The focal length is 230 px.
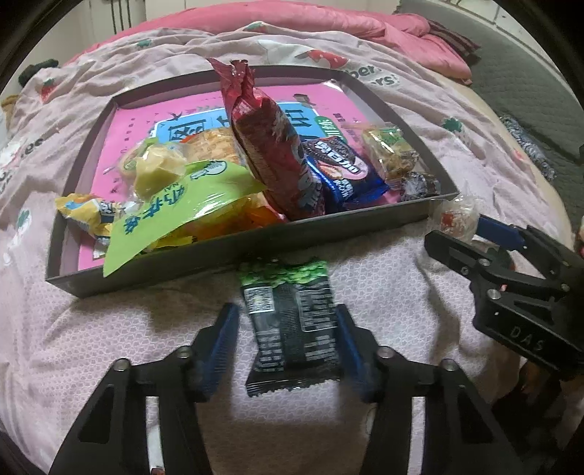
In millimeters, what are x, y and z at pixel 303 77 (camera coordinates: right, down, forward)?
(21, -223, 228)

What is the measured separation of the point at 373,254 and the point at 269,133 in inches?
4.23

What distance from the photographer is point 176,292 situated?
0.113 metres

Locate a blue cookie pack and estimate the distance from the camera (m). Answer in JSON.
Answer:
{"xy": [339, 167], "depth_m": 0.134}

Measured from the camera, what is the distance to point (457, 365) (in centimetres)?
6.0

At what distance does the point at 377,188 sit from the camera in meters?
0.143

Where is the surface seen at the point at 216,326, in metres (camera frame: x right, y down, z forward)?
(-0.032, 0.034, 0.094)

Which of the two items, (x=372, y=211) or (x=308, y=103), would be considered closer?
(x=372, y=211)

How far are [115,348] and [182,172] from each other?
0.105 meters

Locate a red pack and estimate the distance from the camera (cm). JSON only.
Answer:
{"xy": [270, 145], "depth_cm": 7.2}

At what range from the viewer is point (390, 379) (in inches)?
2.46

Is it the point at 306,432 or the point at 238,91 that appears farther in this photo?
the point at 306,432

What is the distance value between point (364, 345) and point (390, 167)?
0.129 meters

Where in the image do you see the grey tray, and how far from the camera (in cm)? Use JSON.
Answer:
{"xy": [219, 252], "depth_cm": 10.7}

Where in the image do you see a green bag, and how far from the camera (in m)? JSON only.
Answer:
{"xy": [175, 208], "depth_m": 0.085}

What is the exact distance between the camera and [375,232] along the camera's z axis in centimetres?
15.0

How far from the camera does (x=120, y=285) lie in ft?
0.340

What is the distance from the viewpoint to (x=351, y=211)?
0.114 m

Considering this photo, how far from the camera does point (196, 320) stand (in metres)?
0.109

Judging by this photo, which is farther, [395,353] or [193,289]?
[193,289]

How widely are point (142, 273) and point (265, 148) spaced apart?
0.088 m
